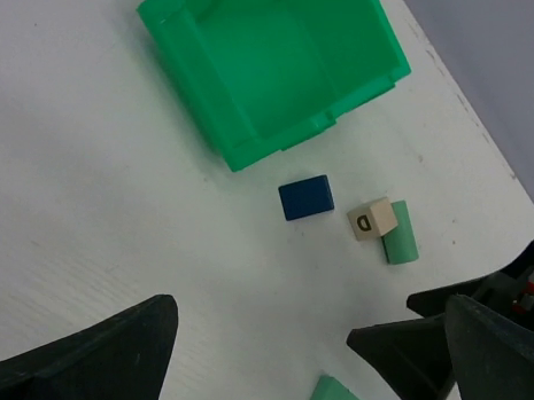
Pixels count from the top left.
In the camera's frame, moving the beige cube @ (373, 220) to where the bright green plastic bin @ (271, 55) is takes 8.8 cm to the left, 13.8 cm up and 2.3 cm back.
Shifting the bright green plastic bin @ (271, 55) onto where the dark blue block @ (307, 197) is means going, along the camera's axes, 3.1 cm to the right, 12.2 cm down and 1.2 cm back.
